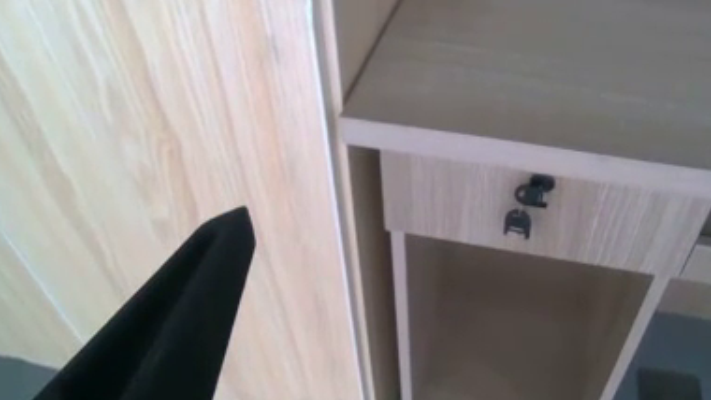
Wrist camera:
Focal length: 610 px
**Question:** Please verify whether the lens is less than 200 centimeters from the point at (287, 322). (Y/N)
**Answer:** Y.

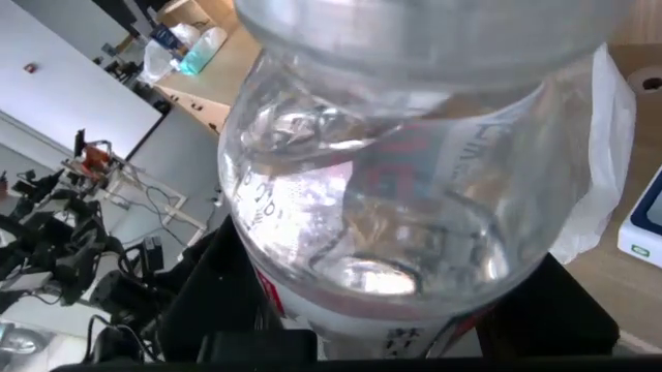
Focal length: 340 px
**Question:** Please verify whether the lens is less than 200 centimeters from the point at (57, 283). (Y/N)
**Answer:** Y.

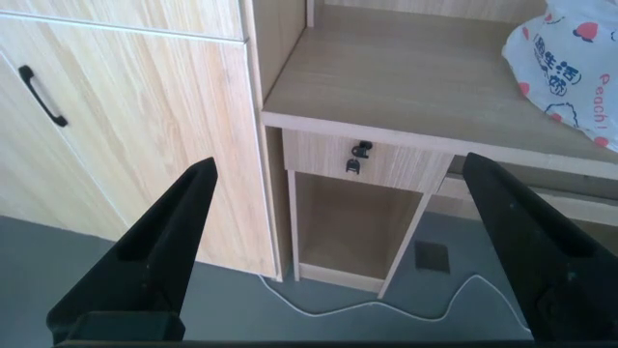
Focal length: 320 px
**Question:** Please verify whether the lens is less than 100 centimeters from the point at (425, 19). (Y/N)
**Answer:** Y.

